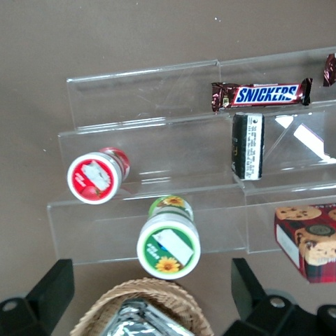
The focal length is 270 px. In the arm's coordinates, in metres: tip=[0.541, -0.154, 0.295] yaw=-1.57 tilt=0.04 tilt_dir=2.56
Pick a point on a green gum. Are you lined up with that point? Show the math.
Green gum: pixel (168, 245)
Spot straight below the gripper: (162, 214)
Offset right in the picture ≈ 0.006 m
Offset up in the picture ≈ -0.024 m
Picture right, in the arm's axes = (cos(yaw), sin(yaw)) = (cos(-1.57), sin(-1.57)) = (0.001, -1.000)
Picture up, in the arm's axes = (-sin(yaw), cos(yaw)) = (1.000, 0.001)
Move = offset right × picture right + offset up × picture up = 0.006 × (0.001, -1.000) + (-0.024) × (1.000, 0.001) = (-0.024, -0.006) m
Goal = tip + move = (0.541, -0.154) + (-0.024, -0.006) = (0.517, -0.160) m
Length of the move = √((-0.024)² + (-0.006)²) = 0.025 m
Lined up (within 0.02 m)? 0.025 ≥ 0.02, so no
